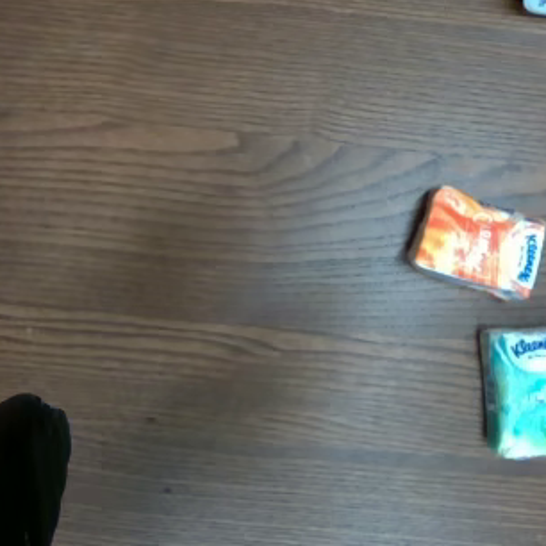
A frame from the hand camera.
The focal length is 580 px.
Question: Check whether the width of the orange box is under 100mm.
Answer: yes

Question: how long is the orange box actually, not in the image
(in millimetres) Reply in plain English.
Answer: It's about 75mm long.

